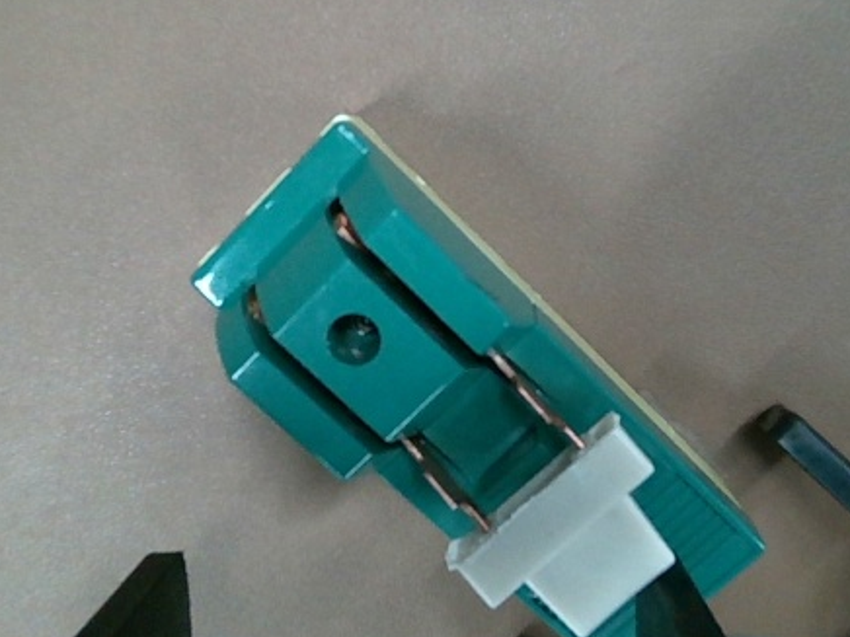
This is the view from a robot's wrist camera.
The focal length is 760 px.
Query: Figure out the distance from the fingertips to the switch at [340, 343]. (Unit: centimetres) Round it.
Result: 6
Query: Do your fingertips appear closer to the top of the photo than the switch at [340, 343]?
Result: no
